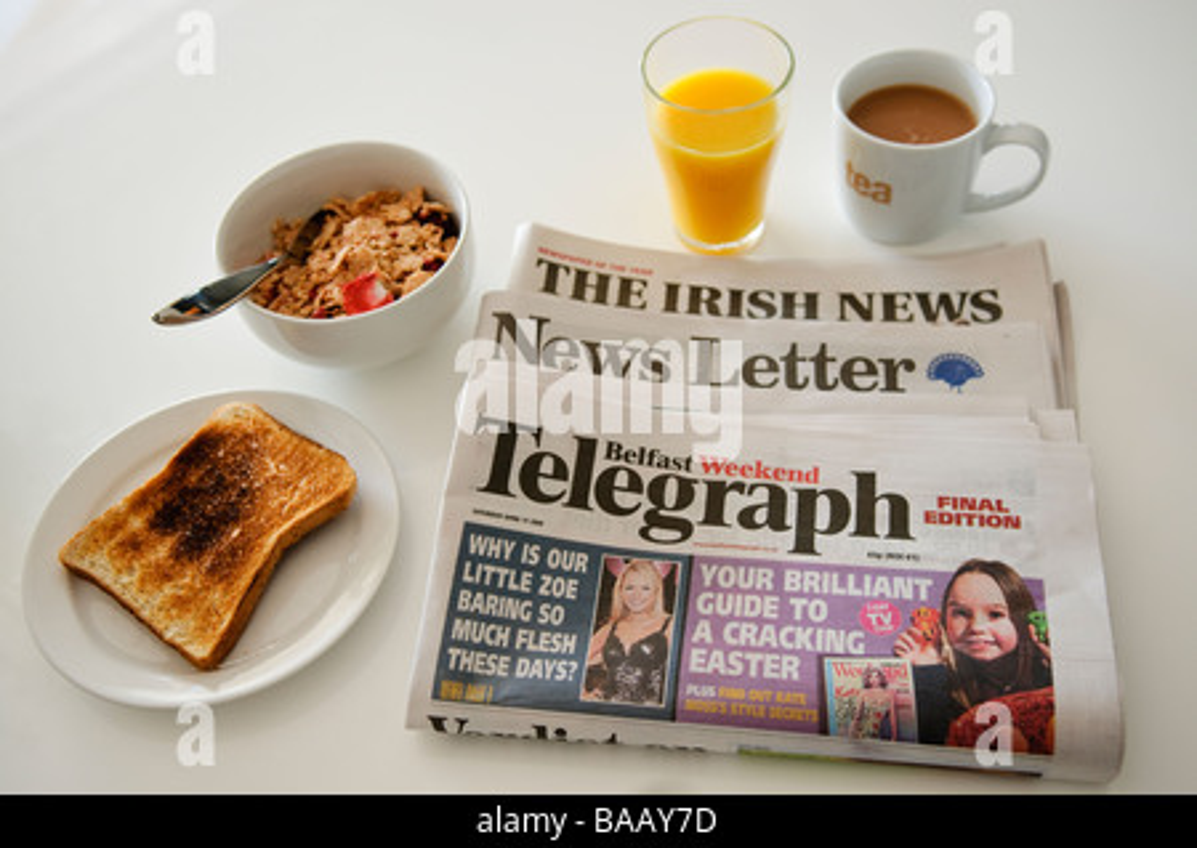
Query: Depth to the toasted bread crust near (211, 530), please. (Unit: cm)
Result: 63.8 cm.
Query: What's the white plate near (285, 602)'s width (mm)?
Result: 173 mm.
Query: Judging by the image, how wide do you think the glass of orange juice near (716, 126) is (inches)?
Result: 2.7 in.
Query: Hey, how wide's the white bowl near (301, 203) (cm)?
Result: 12.5 cm.
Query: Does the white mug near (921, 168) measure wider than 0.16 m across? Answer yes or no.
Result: No.
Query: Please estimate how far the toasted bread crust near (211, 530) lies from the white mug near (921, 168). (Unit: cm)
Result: 37.8 cm.
